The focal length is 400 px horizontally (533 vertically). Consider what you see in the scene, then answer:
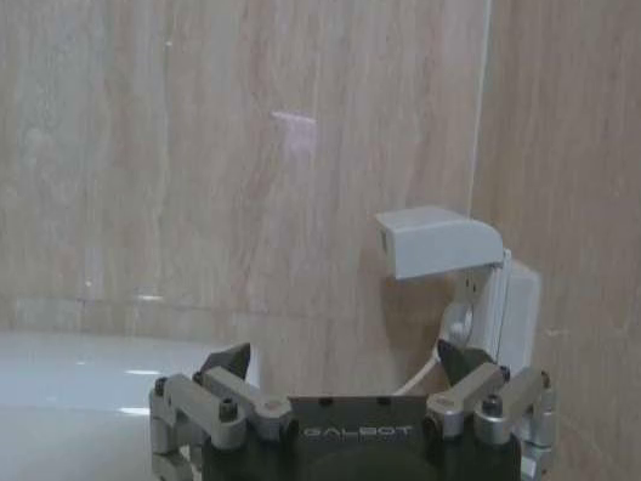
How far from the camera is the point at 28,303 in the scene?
44.9 centimetres

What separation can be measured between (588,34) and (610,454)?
28.4 centimetres

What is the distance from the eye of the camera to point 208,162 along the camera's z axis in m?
0.446

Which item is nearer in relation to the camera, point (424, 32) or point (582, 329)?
point (582, 329)

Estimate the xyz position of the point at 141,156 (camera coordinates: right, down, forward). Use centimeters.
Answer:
(-19.8, -7.0, 43.9)

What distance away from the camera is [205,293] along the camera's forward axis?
0.462m

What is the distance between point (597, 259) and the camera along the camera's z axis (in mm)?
328

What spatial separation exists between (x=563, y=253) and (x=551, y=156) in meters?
0.078

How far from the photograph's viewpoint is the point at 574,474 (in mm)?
358

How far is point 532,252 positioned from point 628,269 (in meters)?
0.100

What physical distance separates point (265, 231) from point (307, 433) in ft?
1.126

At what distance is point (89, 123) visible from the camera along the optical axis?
1.417 ft

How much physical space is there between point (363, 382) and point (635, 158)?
328mm

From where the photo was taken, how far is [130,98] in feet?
1.431

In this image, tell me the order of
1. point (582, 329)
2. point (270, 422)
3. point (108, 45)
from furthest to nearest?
point (108, 45), point (582, 329), point (270, 422)

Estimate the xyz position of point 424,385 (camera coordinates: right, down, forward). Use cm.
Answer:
(12.2, 12.8, 45.7)

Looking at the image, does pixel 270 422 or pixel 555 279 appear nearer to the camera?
pixel 270 422

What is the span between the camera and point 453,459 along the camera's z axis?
0.366ft

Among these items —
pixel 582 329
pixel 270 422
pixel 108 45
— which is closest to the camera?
pixel 270 422

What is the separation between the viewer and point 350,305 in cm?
47.1

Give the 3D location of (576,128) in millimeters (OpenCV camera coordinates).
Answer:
(243, -80, 362)

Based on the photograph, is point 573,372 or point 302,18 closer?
point 573,372

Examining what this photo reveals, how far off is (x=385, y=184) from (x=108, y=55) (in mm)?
328
